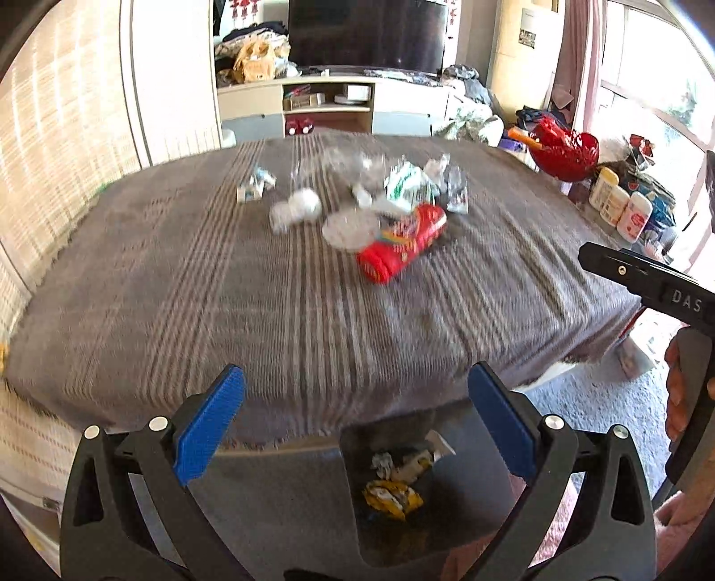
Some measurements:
Under 80 cm from the camera, the spot at pixel (403, 57)? Write 1 for yes and 0 for no.

0

I'm checking: the spot at pixel (481, 463) further than 77 cm from the camera? Write 1 for yes and 0 for no.

0

how far away is the spot at pixel (414, 188) from the camera in this shot

Roughly 30.1 cm.

Which has the larger distance to the camera, the spot at pixel (157, 172) or the spot at pixel (456, 258)?

The spot at pixel (157, 172).

